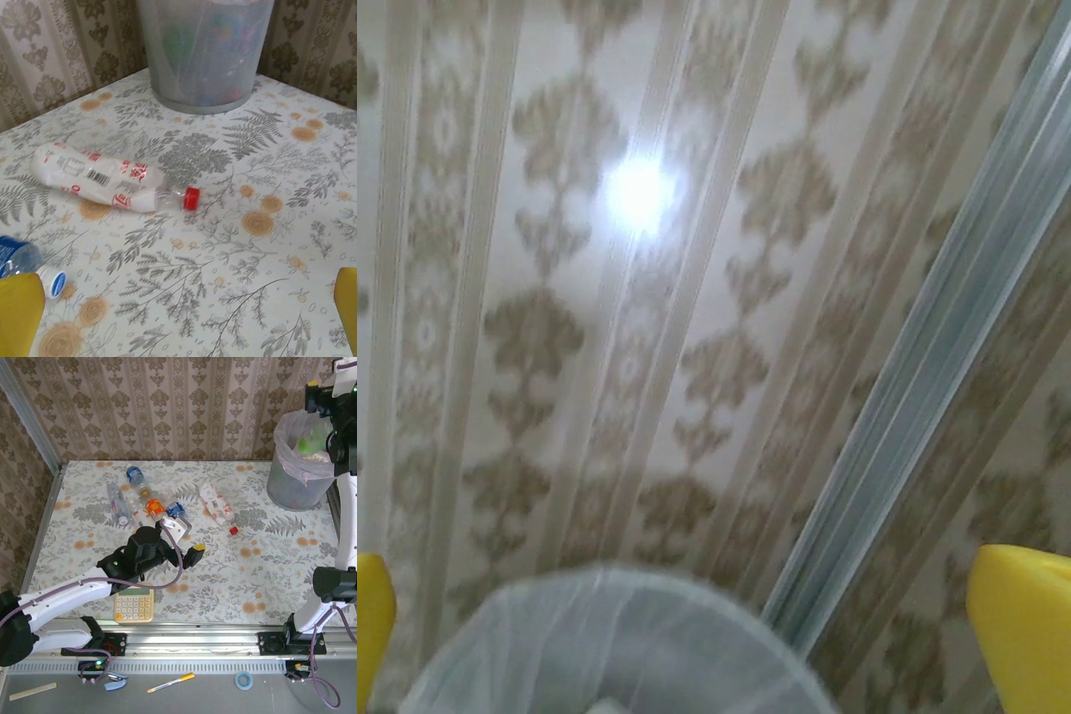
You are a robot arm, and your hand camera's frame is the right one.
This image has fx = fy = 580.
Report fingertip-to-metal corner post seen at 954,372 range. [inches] 15.1 in
